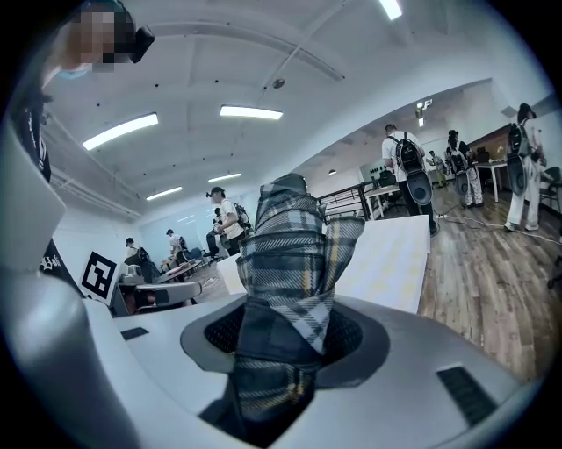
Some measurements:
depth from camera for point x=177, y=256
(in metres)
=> About 4.150 m.
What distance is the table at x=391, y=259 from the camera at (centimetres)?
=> About 36.2 cm.
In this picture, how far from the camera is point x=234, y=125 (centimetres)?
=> About 343.7 cm.
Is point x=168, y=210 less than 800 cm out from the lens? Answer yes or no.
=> Yes.
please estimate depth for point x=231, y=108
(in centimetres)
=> About 185.0 cm.
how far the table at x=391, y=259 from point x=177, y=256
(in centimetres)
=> About 575.1 cm.
